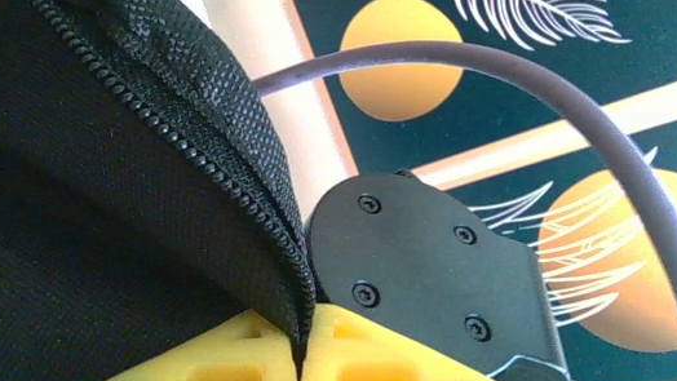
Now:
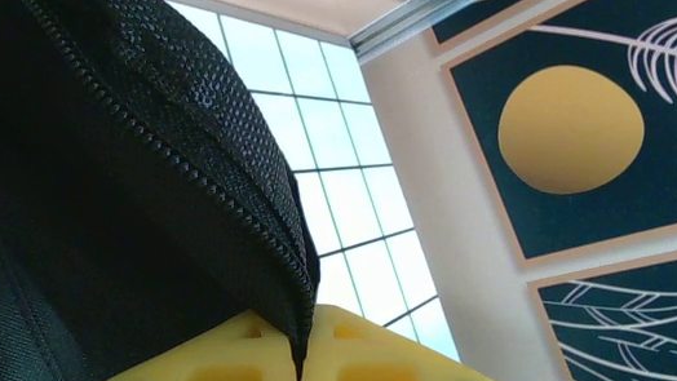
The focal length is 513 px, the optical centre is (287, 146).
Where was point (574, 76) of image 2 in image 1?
[406, 6]
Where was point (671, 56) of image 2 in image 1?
out of view
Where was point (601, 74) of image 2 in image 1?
[429, 3]
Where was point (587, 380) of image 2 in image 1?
hidden
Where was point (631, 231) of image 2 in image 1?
[453, 153]
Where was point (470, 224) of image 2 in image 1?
[314, 154]
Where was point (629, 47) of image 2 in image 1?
out of view
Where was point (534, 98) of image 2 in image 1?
[371, 28]
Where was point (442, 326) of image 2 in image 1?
hidden
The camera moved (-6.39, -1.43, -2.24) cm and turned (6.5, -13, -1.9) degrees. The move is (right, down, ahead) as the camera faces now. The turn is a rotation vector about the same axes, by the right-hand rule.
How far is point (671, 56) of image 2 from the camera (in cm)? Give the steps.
In image 1: out of view, so can't triangulate
Estimated depth ≈ 62.7 cm
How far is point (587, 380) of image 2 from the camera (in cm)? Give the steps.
In image 1: hidden, so can't triangulate
Estimated depth ≈ 68.4 cm
